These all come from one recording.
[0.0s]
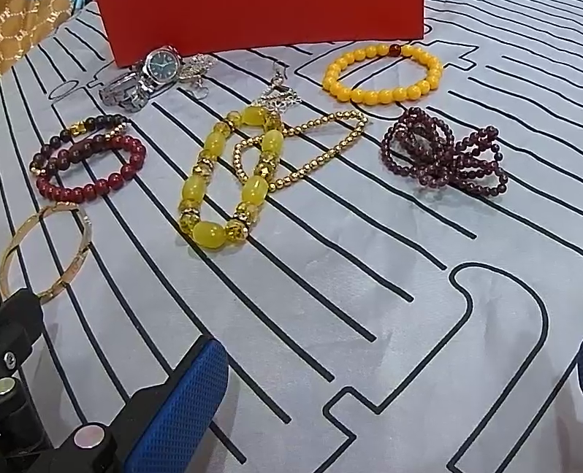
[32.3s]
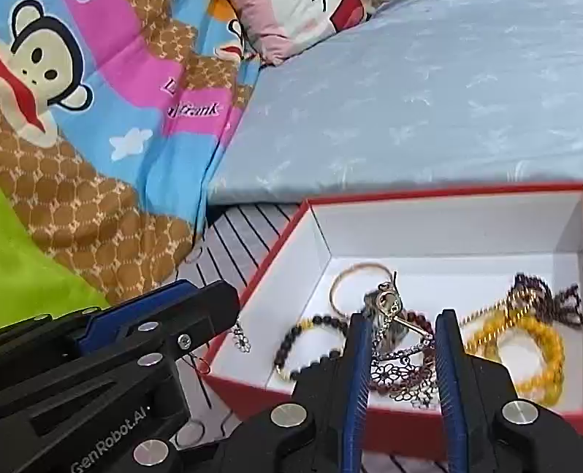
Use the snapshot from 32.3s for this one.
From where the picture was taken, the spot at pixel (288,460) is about 2.9 inches away.
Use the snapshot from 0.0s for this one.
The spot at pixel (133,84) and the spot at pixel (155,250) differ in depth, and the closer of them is the spot at pixel (155,250).
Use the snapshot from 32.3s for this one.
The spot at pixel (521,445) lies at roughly 2.6 inches from the camera.
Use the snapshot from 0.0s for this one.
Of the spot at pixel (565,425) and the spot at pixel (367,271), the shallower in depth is the spot at pixel (565,425).
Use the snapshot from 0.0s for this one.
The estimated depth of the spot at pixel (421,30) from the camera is 10.1 inches.
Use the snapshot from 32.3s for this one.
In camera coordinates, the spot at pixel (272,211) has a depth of 20.4 inches.
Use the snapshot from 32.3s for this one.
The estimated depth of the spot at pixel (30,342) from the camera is 5.7 inches.
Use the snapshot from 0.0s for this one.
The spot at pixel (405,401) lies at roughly 4.8 inches from the camera.
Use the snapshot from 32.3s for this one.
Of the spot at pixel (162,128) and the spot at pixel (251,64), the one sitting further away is the spot at pixel (251,64).
